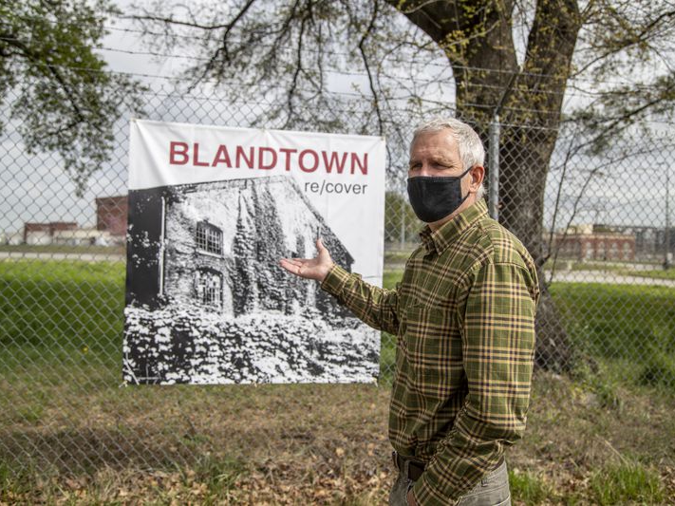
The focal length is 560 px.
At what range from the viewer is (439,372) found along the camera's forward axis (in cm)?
179

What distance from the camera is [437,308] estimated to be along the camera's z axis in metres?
1.81

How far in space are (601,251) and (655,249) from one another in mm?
485

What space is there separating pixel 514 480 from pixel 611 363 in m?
3.75

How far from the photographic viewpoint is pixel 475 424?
5.18ft

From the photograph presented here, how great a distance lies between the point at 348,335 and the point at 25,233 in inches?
90.5

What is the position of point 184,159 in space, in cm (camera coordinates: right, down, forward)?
(-97, -59, 354)

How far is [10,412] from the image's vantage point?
5314 millimetres

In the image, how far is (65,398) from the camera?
5.84 m

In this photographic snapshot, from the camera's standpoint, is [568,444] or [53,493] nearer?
[53,493]

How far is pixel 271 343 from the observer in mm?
3745

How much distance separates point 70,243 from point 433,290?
299 cm

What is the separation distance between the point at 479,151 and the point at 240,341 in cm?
227

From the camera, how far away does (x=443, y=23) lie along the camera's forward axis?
7015 millimetres

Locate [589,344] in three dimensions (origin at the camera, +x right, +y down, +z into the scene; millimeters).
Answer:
(3027, 1097, 6788)

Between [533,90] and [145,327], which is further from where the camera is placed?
[533,90]

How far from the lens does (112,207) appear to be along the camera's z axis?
3780 millimetres

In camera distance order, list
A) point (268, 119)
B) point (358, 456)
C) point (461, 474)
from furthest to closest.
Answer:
point (268, 119) > point (358, 456) > point (461, 474)

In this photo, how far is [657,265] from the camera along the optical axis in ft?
16.2

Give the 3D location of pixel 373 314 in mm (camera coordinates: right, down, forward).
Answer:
(155, 266, 2418)

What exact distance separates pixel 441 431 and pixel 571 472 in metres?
2.94

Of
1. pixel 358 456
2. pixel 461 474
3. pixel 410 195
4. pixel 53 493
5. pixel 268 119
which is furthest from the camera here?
pixel 268 119

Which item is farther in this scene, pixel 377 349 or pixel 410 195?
pixel 377 349
